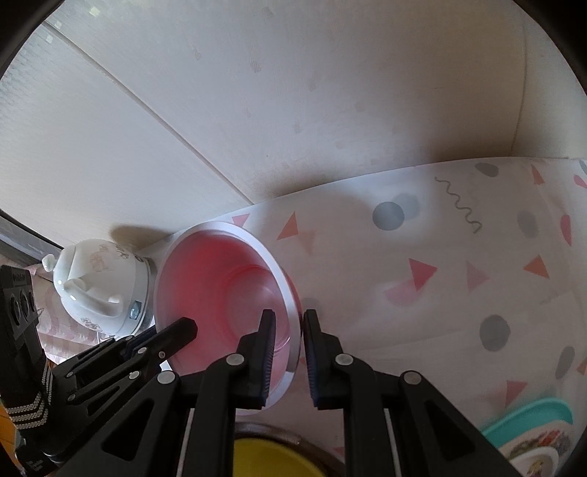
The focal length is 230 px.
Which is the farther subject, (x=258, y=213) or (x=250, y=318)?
(x=258, y=213)

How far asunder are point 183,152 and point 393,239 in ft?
0.759

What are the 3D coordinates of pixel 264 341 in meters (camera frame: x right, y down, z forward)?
(-0.010, 0.038, 0.091)

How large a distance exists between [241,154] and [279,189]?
69 mm

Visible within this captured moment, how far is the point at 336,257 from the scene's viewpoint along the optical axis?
21.2 centimetres

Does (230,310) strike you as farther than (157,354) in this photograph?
Yes

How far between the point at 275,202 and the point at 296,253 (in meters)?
0.079

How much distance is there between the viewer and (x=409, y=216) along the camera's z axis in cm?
19.3

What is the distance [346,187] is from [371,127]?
75 millimetres

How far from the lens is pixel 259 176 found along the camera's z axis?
0.251 meters

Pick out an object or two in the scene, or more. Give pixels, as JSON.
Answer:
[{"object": "round yellow dish", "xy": [271, 459]}]

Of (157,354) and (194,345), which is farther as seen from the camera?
(194,345)

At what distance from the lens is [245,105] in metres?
0.168

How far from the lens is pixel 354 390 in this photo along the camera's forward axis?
0.061 m

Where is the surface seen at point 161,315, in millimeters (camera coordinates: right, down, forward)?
(-98, 48, 151)

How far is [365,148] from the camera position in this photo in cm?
21.1

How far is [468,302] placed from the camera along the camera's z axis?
139 mm

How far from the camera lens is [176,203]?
283 millimetres
